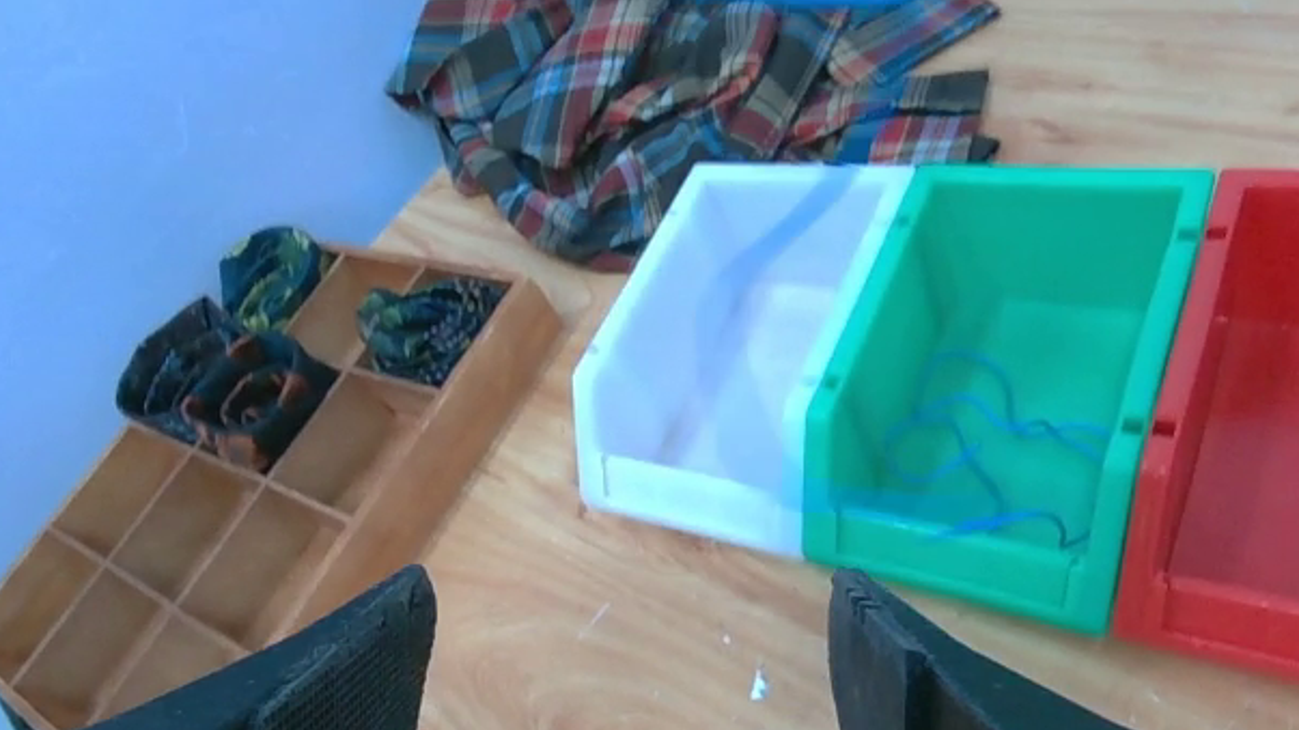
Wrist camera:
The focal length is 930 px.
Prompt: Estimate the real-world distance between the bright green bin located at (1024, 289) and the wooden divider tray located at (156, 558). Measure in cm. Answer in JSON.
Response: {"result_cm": 52.1}

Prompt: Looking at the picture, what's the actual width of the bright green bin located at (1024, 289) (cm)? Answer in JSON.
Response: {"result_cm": 11.9}

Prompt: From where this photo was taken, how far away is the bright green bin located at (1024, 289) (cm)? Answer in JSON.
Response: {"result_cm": 44.0}

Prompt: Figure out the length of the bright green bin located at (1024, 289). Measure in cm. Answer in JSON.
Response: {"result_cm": 18.2}

